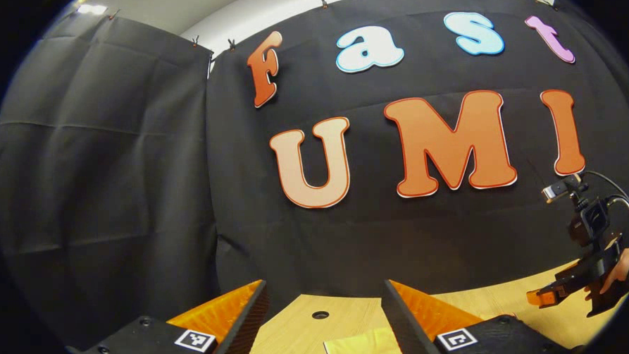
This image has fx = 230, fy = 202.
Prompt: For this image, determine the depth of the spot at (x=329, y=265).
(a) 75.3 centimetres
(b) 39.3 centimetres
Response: a

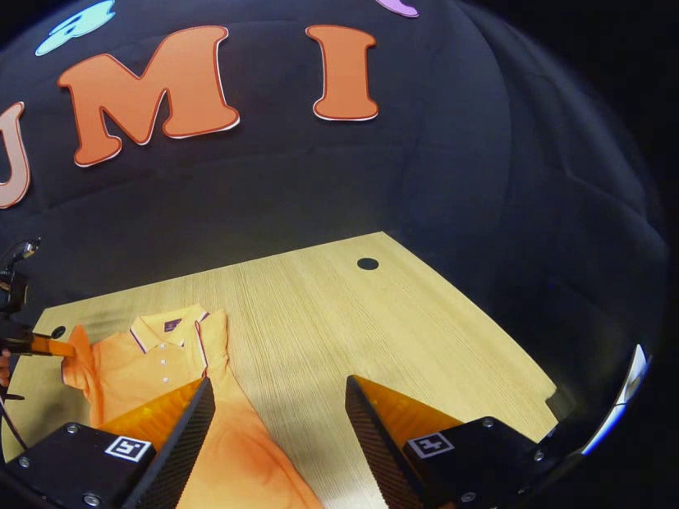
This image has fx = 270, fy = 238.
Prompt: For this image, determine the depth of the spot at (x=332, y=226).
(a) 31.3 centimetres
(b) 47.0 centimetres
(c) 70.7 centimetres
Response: c

